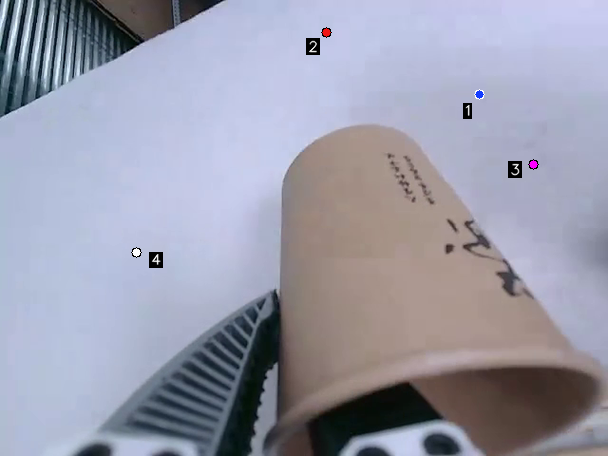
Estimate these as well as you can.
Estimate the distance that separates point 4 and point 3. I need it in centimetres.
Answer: roughly 21.1 cm
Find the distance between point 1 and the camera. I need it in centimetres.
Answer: roughly 20.9 cm
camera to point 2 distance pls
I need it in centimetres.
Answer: roughly 25.4 cm
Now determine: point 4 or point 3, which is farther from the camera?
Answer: point 4
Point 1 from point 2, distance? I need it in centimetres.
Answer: roughly 9.9 cm
